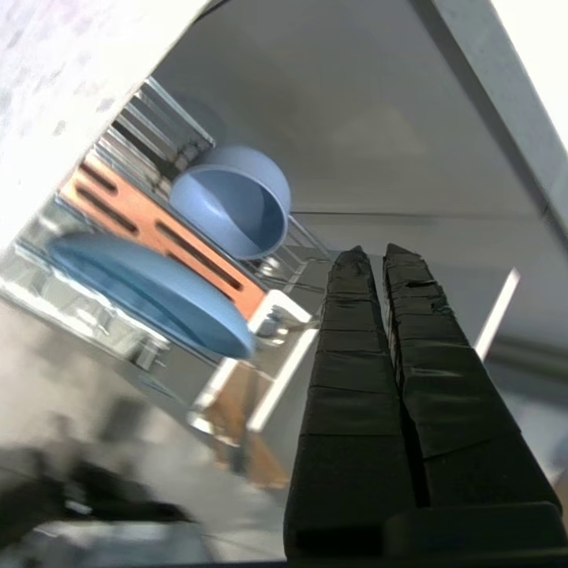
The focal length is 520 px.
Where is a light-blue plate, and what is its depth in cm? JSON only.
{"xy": [140, 278], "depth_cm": 36.4}
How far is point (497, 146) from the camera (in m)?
0.413
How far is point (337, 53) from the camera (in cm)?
41.3
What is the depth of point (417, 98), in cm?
41.3
